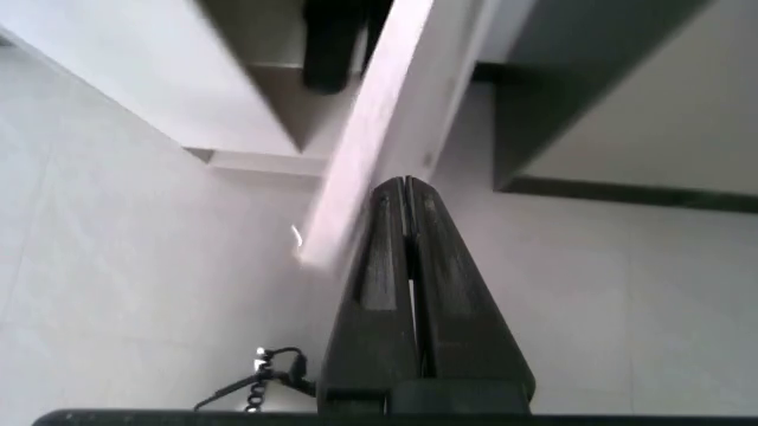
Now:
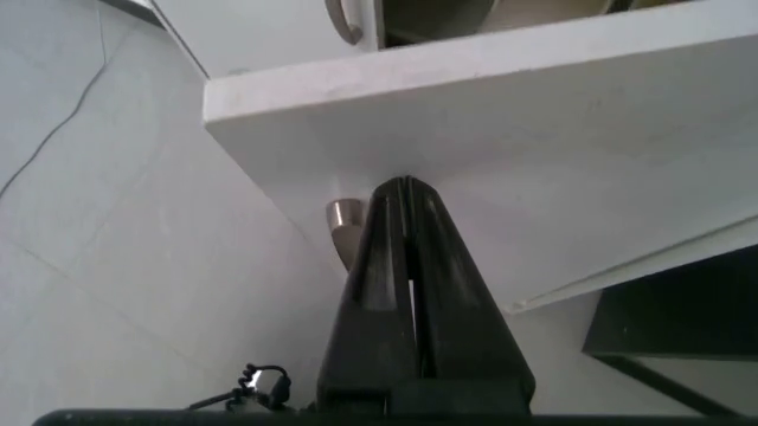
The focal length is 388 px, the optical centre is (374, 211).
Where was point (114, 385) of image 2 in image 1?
[96, 393]
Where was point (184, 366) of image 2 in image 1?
[156, 350]
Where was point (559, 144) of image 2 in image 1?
out of view
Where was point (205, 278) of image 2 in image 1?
[142, 266]
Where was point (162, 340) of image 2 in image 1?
[125, 336]
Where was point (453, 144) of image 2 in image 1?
out of view
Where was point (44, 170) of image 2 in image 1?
out of view
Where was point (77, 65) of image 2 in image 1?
out of view
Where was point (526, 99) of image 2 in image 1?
out of view
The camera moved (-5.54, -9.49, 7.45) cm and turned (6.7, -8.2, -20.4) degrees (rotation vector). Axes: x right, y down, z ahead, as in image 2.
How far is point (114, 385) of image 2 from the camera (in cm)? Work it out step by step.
In image 1: (96, 393)
Lens distortion: small
Without the rotation = (96, 393) rotated by (-6.7, 8.2, 20.4) degrees = (112, 333)
Parallax in y = 333 - 385 = -52 px
Pixels from centre = 333 - 211 = 122 px
Depth = (focal length * move down - pixels from centre * move ahead) / parallax = (388 * (-9.49) - 122 * 7.45) / (-52) = (-3682.12 - 908.9) / (-52) = -4591.02 / (-52) = 88.3 cm
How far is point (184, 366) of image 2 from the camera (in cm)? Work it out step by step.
In image 1: (156, 350)
Lens distortion: small
Without the rotation = (156, 350) rotated by (-6.7, 8.2, 20.4) degrees = (177, 316)
Parallax in y = 316 - 366 = -50 px
Pixels from centre = 316 - 211 = 105 px
Depth = (focal length * move down - pixels from centre * move ahead) / parallax = (388 * (-9.49) - 105 * 7.45) / (-50) = (-3682.12 - 782.25) / (-50) = -4464.37 / (-50) = 89.3 cm
